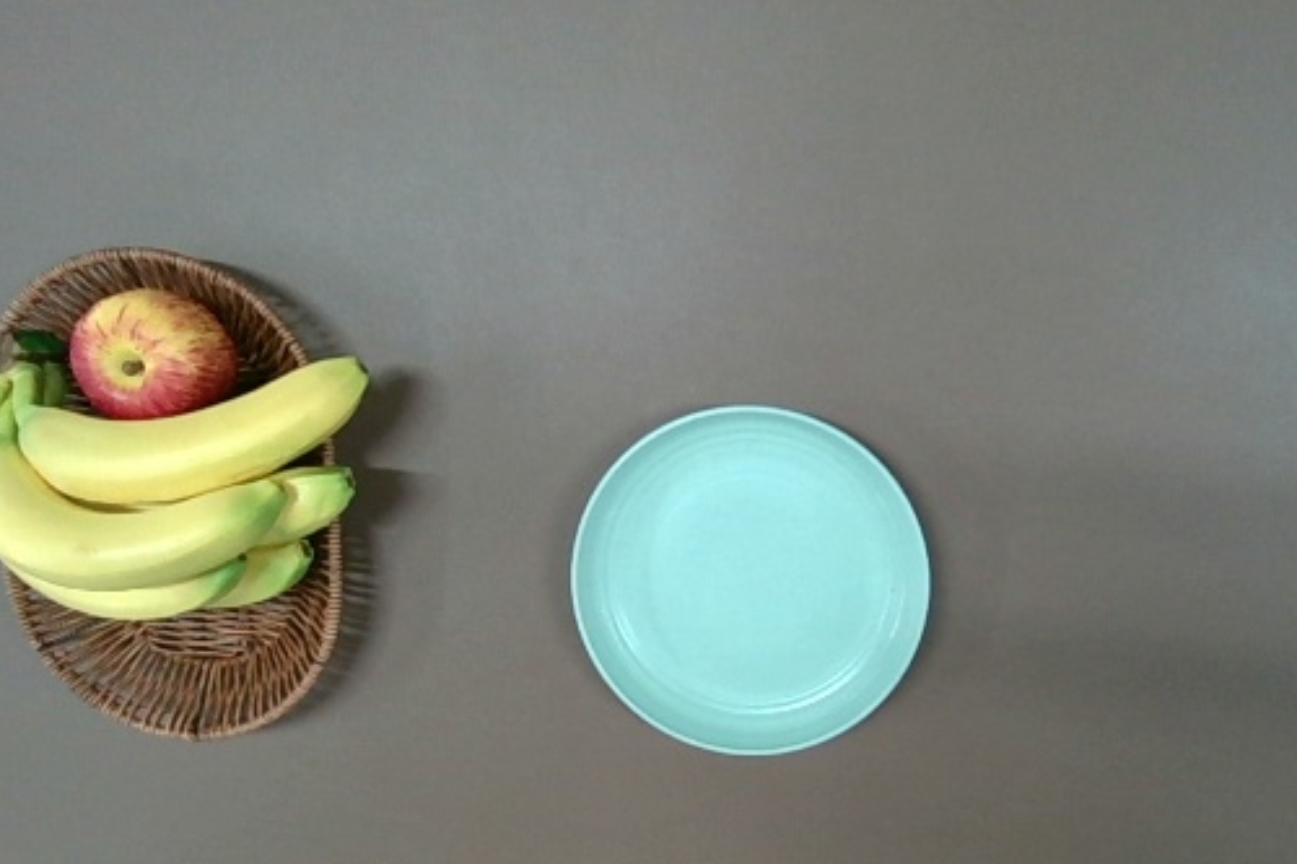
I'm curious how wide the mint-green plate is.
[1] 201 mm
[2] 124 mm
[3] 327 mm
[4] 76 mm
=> [1]
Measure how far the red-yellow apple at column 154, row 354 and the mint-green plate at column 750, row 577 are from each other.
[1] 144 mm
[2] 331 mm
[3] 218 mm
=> [2]
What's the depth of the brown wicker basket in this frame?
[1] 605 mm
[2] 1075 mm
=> [1]
